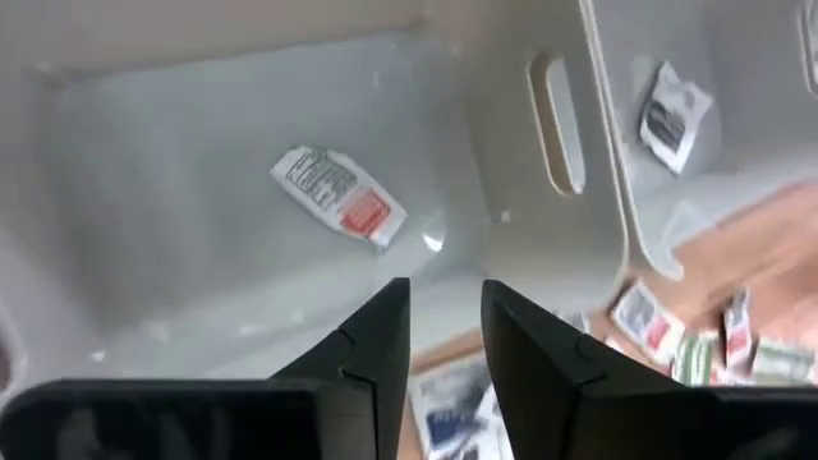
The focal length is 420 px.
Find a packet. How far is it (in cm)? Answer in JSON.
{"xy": [316, 173], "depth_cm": 18.6}
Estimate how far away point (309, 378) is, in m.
0.058
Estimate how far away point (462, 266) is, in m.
0.216
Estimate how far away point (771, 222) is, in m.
0.320
